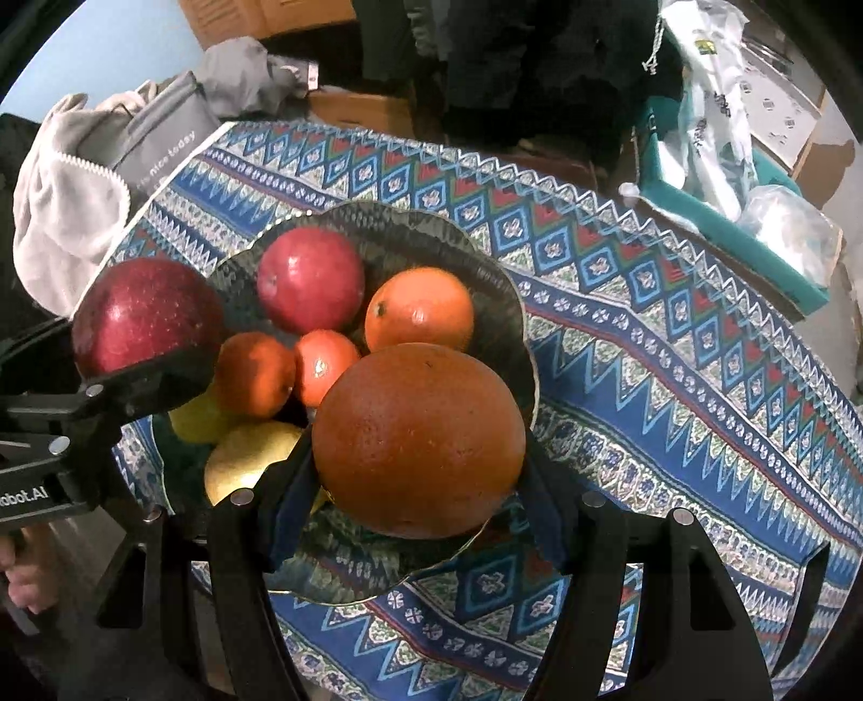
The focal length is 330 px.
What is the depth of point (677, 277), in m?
0.180
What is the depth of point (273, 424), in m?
0.172
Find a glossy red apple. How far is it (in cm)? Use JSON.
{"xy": [310, 273], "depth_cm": 18.0}
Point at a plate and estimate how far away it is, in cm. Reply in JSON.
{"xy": [343, 563], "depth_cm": 16.4}
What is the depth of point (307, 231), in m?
0.187
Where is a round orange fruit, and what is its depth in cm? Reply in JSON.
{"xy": [424, 305], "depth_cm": 16.6}
